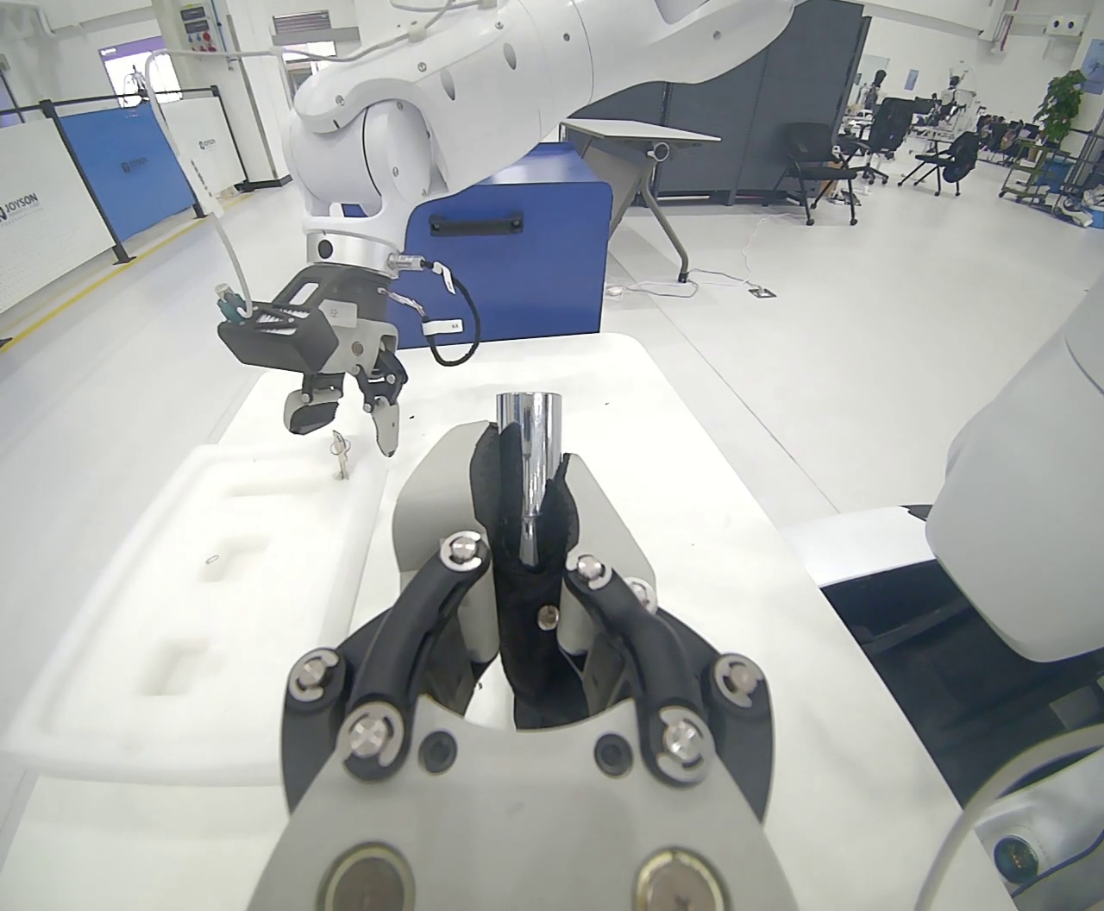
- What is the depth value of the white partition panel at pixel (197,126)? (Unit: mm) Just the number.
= 3908
